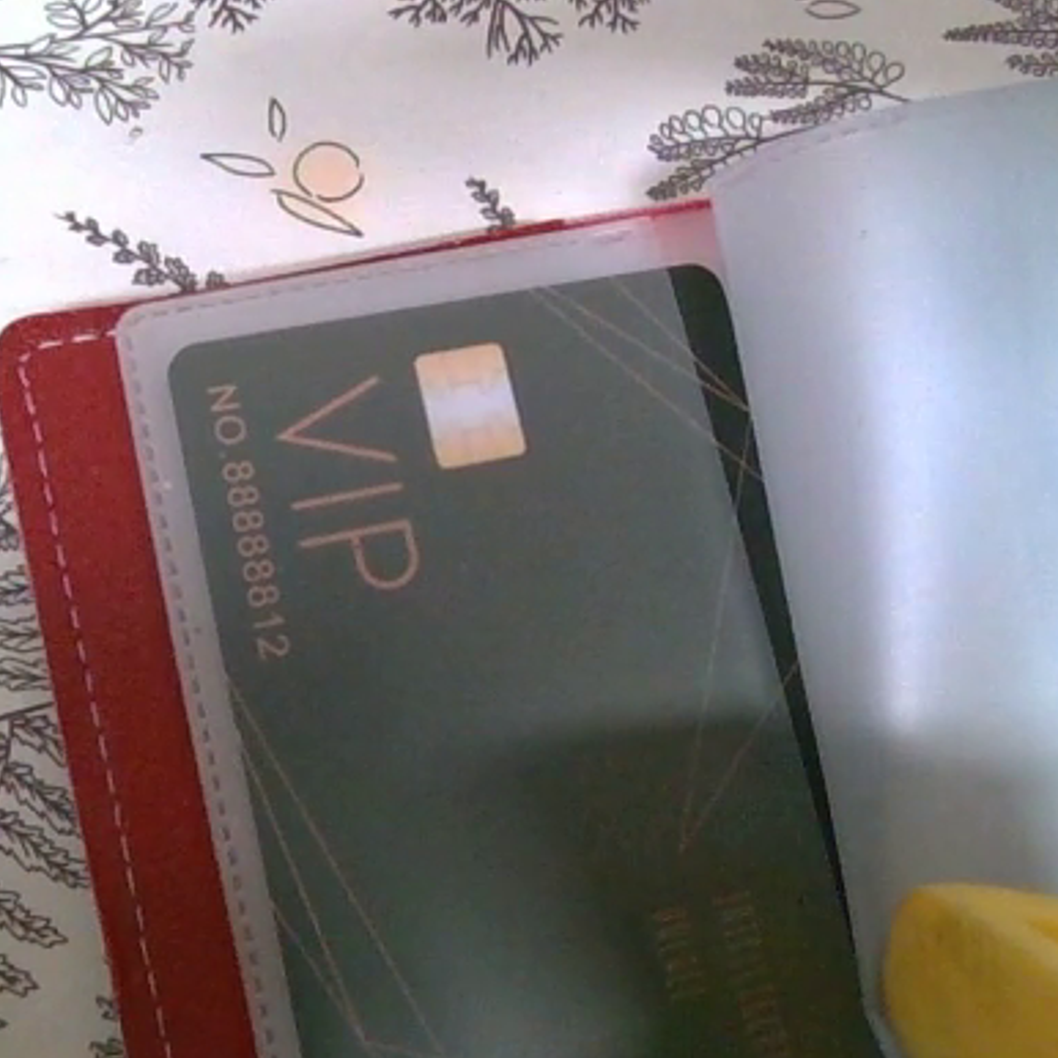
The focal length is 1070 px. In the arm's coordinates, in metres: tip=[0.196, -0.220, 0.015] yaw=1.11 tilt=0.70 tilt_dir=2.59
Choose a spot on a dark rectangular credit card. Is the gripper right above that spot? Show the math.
Dark rectangular credit card: pixel (464, 788)
Going straight down, the gripper lands at: (438, 929)
Error right in the picture ~ 0.002 m
Error up in the picture ~ 0.011 m
Picture right, in the arm's axes = (cos(yaw), sin(yaw)) = (cos(1.11), sin(1.11)) = (0.445, 0.896)
Picture up, in the arm's axes = (-sin(yaw), cos(yaw)) = (-0.896, 0.445)
Move = error right * picture right + error up * picture up = 0.002 * (0.445, 0.896) + 0.011 * (-0.896, 0.445) = (-0.009, 0.007) m
Goal = tip + move = (0.196, -0.220) + (-0.009, 0.007) = (0.187, -0.213) m
Distance to move = sqrt((-0.009)**2 + 0.007**2) = 0.011 m
Lined up (within 0.02 m)? 0.011 < 0.02, so yes
